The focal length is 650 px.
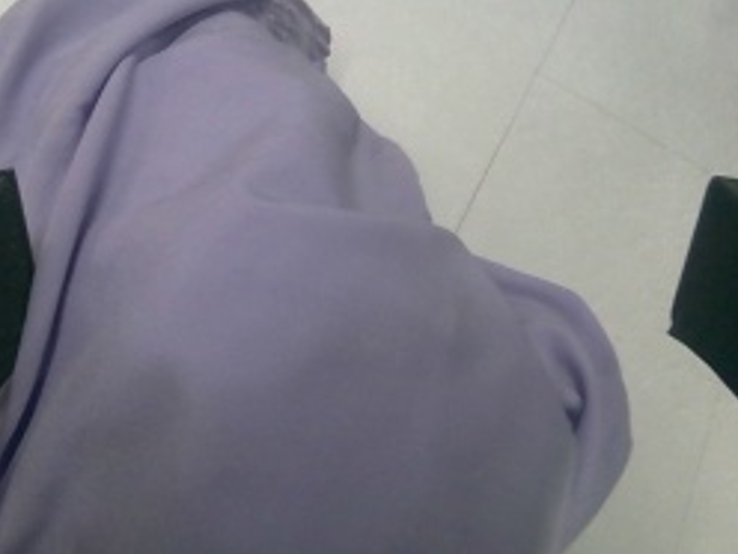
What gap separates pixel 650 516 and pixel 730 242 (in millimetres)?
124

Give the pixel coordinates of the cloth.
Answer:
(278, 346)

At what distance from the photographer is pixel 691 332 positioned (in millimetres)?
93

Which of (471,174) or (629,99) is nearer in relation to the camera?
(471,174)

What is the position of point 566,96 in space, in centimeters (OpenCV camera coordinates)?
(6.8, -6.2, 22.8)

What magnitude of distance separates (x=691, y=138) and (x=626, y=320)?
7.8 cm

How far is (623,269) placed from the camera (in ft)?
0.688

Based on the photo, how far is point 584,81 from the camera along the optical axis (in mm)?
232

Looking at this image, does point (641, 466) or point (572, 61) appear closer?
point (641, 466)

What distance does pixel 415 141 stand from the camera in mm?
206

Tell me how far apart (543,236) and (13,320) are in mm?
162

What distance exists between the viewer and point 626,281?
208mm

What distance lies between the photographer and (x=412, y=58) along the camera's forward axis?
0.711ft

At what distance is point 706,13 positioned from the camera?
25.9 cm

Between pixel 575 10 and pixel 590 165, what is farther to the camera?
pixel 575 10

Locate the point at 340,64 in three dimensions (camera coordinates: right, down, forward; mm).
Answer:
(-10, -70, 209)

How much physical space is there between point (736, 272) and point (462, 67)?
0.153m

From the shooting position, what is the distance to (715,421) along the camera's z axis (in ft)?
0.656
